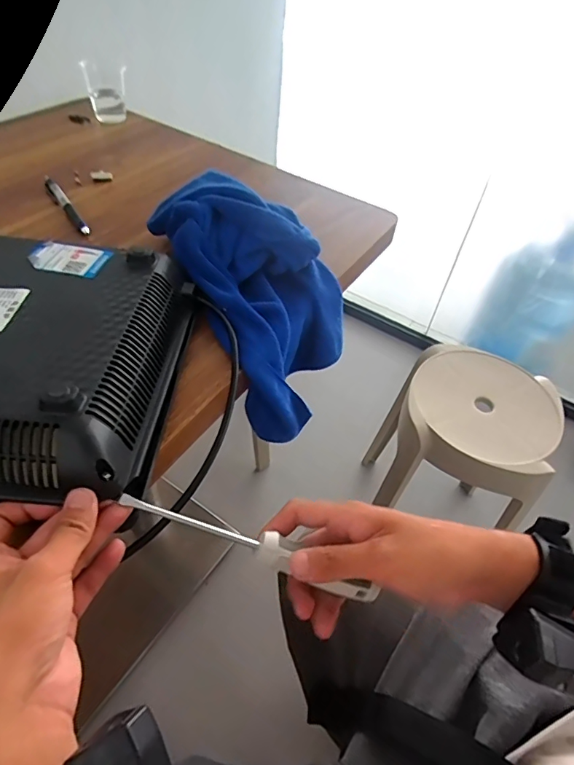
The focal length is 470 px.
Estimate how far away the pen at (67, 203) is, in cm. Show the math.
Opposite edges: (45, 177), (88, 236)
Actual size parallel to the image plane ≈ 9.0 cm
Size in the image = √((88 - 45)² + (236 - 177)²) = 73 px
Depth = focal length · actual size / size in the image = 470 · 9.0 / 73 = 57.9 cm
